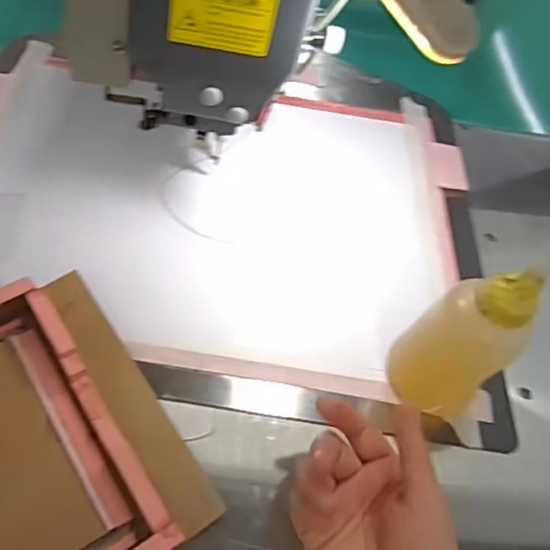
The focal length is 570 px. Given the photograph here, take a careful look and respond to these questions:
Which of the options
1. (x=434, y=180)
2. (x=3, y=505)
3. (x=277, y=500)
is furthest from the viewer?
(x=434, y=180)

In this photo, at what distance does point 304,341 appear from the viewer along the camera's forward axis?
1.501ft

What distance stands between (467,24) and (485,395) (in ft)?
0.87

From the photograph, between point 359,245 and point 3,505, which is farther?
point 359,245

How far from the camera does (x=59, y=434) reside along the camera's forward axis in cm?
36.5

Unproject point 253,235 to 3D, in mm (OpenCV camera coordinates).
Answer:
(-23, -35, 501)

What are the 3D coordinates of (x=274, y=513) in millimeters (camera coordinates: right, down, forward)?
(-4, 151, 377)

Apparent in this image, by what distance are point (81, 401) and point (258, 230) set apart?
0.22 m

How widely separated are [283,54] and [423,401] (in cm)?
25.7

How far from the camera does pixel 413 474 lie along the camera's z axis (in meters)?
0.34

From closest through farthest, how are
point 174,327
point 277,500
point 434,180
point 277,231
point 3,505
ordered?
1. point 3,505
2. point 277,500
3. point 174,327
4. point 277,231
5. point 434,180

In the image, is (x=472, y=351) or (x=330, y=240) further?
(x=330, y=240)

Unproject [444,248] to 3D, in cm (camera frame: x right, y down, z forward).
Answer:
(14.4, -2.4, 52.8)

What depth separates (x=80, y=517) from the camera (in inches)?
13.53

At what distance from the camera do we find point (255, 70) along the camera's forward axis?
36.7cm

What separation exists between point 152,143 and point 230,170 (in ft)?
0.25

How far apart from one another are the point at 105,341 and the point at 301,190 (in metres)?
0.24

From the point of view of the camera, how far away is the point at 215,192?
51.4cm

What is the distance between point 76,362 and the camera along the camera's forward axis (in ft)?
1.23

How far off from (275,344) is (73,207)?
8.03 inches

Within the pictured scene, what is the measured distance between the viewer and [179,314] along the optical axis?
44.7 cm

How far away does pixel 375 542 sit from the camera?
34.1 centimetres

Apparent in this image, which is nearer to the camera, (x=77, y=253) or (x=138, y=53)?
(x=138, y=53)
